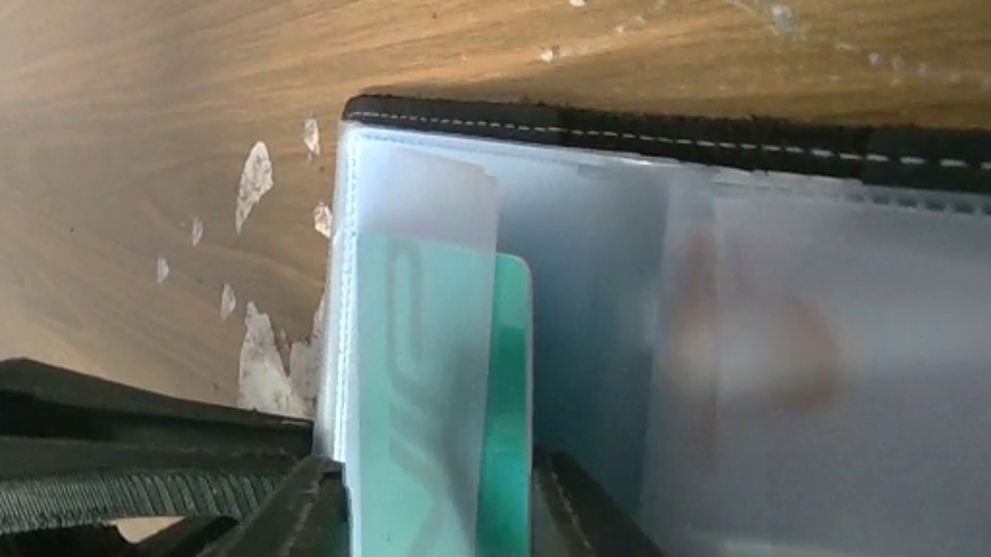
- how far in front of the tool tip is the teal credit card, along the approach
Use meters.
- About 0.02 m.
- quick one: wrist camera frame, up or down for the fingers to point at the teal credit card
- Up.
